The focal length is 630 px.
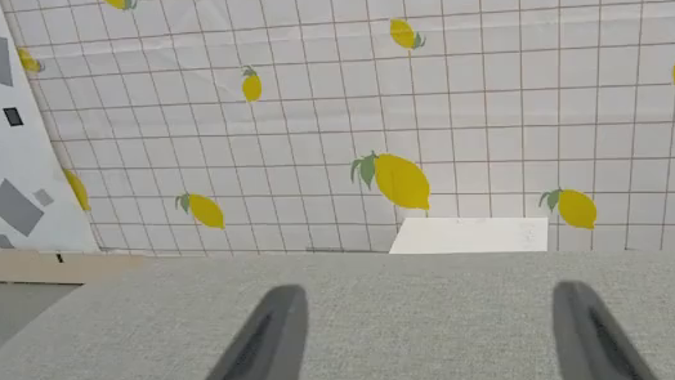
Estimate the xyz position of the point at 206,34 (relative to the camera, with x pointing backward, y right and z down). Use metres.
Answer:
(-0.965, -0.187, -0.223)

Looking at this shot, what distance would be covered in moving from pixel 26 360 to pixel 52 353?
0.054 feet

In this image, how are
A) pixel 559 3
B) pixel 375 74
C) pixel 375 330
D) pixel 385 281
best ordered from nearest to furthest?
pixel 375 330 → pixel 385 281 → pixel 559 3 → pixel 375 74

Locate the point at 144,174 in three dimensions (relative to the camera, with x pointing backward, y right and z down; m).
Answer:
(-1.109, -0.322, -0.024)

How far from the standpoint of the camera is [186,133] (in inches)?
41.29

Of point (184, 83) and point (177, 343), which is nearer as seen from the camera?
point (177, 343)

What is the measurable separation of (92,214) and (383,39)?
63.3 cm

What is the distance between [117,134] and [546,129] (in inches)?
26.81

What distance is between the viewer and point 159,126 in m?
1.059

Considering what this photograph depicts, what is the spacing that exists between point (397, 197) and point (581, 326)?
0.890 metres

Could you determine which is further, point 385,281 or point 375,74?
point 375,74

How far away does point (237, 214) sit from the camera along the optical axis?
109.0 cm

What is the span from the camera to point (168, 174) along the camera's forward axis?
1094 millimetres

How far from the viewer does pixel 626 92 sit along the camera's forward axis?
0.821 metres

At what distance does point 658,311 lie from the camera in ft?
1.065

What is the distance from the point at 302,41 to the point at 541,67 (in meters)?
0.334

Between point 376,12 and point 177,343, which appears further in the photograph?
point 376,12

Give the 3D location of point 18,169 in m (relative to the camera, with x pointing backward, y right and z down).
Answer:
(-1.184, -0.561, -0.034)

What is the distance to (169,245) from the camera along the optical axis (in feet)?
3.796

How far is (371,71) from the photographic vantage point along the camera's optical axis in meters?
0.915

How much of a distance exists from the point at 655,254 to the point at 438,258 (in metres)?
0.144

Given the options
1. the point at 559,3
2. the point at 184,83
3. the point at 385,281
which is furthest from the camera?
the point at 184,83

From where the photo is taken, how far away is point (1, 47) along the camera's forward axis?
107.5 cm
